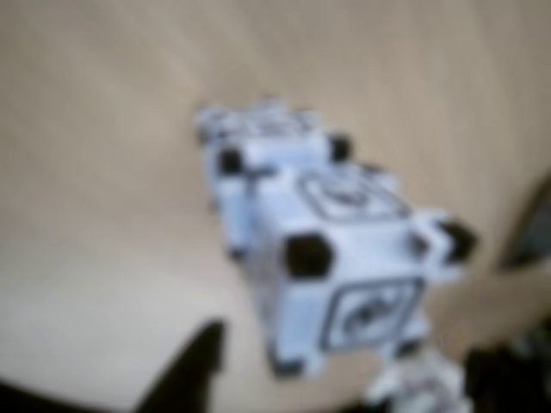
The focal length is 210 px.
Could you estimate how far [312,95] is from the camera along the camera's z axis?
6.04 inches

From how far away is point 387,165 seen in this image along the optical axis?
168 mm

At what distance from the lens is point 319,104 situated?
15.6cm

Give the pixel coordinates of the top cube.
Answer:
(345, 259)
